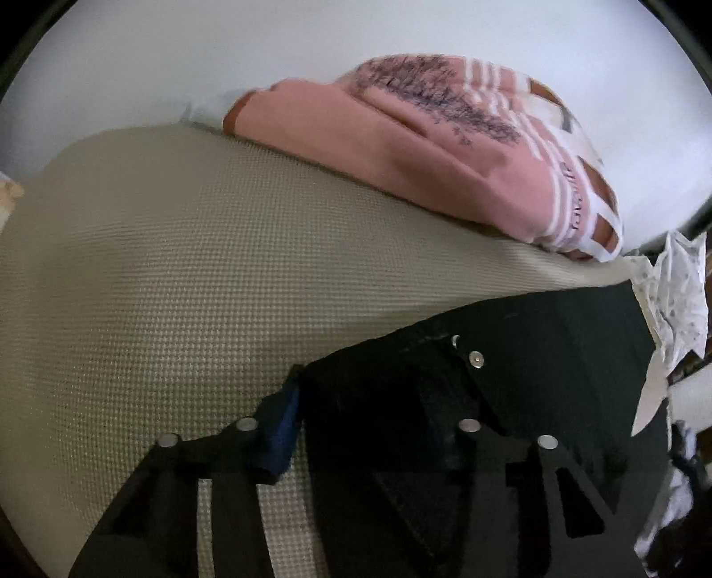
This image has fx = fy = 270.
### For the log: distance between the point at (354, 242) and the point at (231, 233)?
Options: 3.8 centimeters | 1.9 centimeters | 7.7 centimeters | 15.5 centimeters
7.7 centimeters

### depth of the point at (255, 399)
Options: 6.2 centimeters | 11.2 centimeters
11.2 centimeters

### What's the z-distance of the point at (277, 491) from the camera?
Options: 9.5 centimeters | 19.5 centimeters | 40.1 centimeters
9.5 centimeters

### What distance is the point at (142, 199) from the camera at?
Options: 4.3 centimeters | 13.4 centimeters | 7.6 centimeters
13.4 centimeters

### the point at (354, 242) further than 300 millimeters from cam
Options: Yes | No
No

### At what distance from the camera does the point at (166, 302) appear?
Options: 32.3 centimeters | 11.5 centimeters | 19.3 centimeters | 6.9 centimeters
11.5 centimeters

